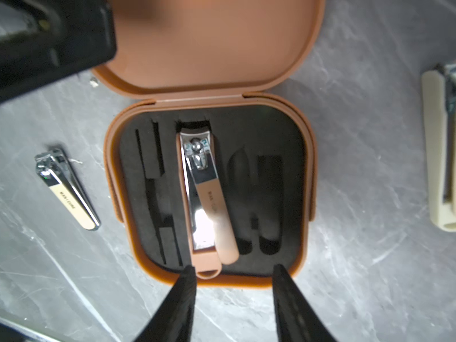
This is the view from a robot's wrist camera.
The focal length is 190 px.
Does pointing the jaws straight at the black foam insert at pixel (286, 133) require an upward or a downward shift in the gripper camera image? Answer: Shift up, then it points at the black foam insert at pixel (286, 133).
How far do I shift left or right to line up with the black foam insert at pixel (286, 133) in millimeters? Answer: 32 millimeters right, roughly.
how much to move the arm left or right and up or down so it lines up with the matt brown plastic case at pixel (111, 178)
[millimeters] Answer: I'd say 68 millimeters left and 31 millimeters up.
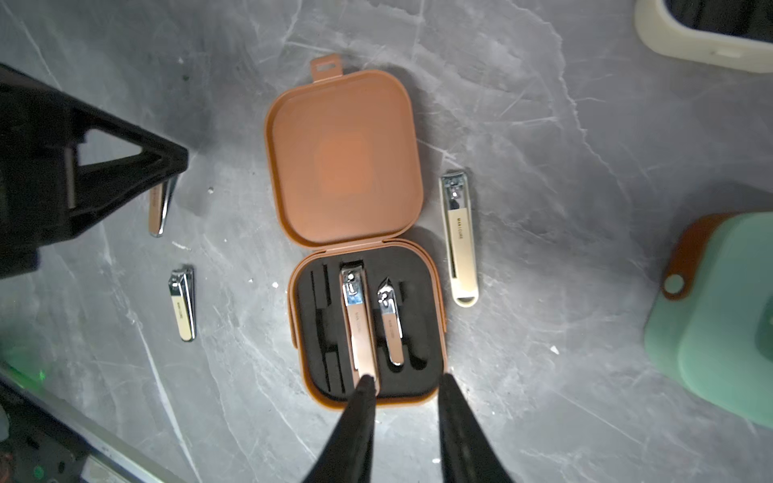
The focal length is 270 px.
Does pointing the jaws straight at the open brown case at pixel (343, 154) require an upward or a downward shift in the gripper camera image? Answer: Shift up, then it points at the open brown case at pixel (343, 154).
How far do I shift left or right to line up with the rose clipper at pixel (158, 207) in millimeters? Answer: 196 millimeters left, roughly.
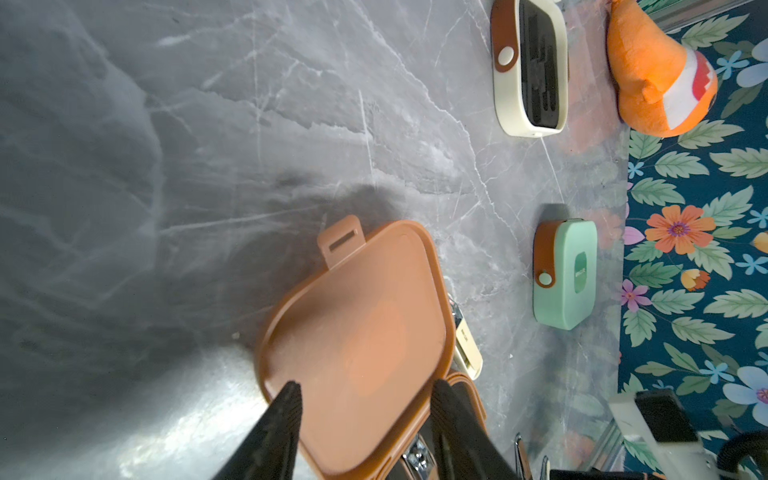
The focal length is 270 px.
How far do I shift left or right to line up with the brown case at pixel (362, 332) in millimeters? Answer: 5 millimeters left, roughly.
